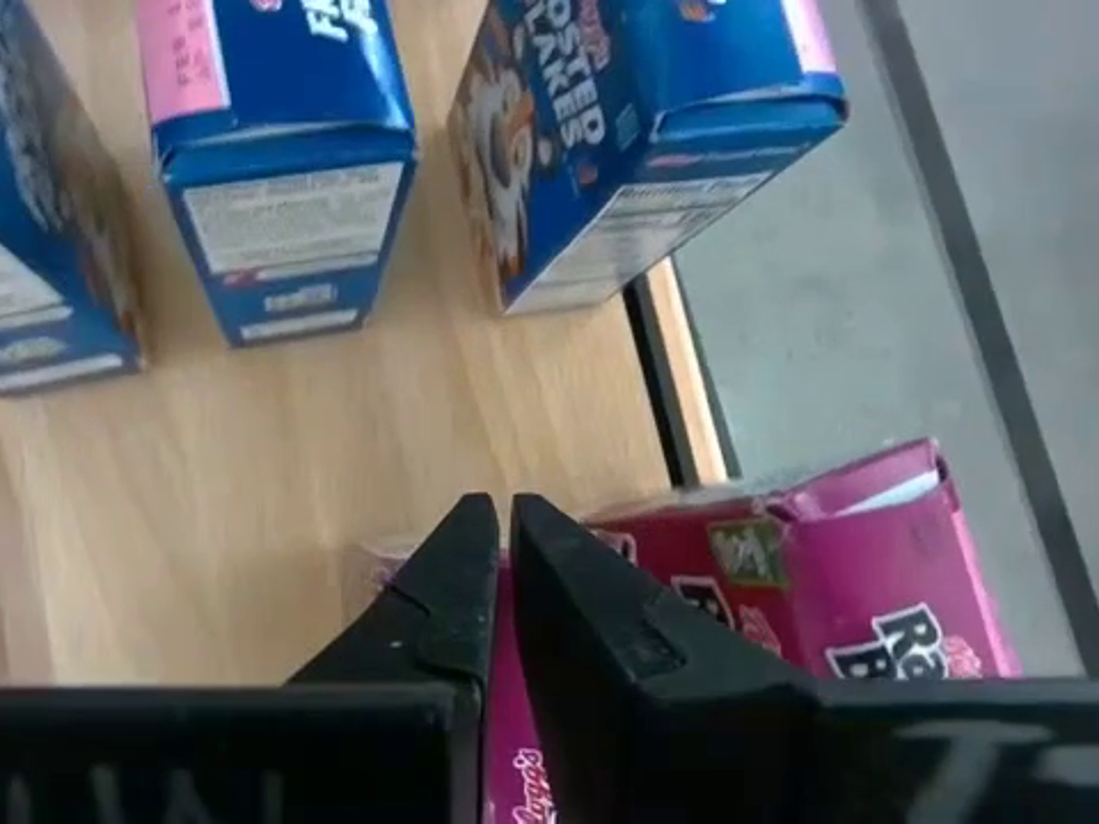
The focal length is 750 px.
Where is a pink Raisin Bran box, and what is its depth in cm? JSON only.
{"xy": [825, 561], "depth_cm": 11.8}
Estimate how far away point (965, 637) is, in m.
0.118
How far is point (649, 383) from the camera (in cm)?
27.7
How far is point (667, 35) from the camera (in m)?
0.132
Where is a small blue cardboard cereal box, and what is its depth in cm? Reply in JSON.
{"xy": [275, 83], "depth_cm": 11.6}
